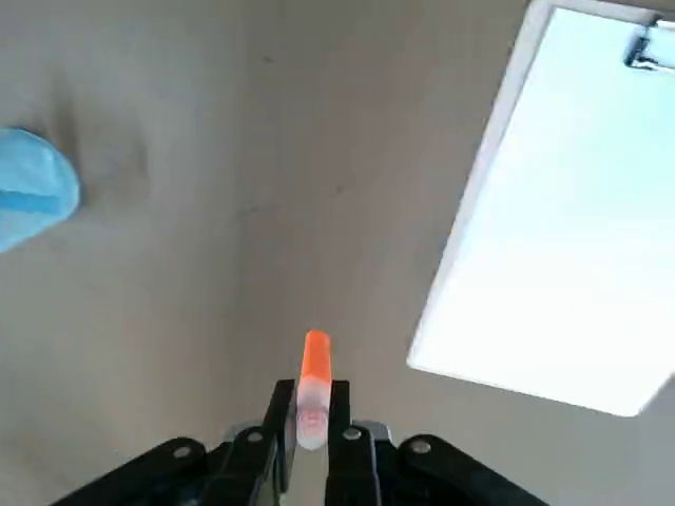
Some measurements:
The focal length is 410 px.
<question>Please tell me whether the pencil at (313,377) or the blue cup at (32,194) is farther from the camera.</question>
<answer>The blue cup.</answer>
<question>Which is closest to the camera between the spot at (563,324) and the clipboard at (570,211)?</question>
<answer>The clipboard at (570,211).</answer>
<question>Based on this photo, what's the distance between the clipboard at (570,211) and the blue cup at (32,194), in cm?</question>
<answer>40.1 cm.</answer>
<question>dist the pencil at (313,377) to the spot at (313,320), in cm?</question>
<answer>22.7 cm.</answer>
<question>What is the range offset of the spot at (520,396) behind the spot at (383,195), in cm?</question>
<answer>8.0 cm.</answer>
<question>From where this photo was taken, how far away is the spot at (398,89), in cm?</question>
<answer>27.3 cm.</answer>
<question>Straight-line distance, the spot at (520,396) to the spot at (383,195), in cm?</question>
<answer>24.4 cm.</answer>
